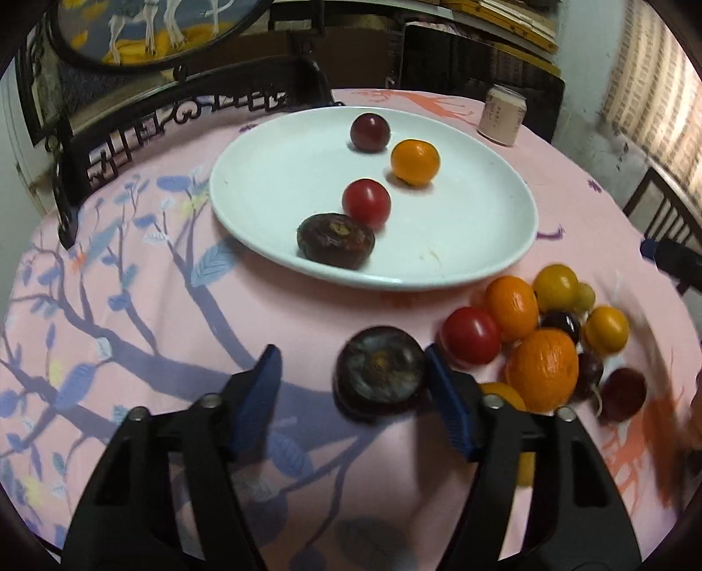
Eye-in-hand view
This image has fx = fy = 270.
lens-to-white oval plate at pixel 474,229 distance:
0.186 metres
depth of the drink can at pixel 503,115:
0.299 metres
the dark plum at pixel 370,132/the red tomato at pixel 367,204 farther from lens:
the dark plum
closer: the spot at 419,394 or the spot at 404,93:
the spot at 419,394
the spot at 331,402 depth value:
0.114 metres
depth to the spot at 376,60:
0.797 metres
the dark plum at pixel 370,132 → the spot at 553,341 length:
0.227 metres
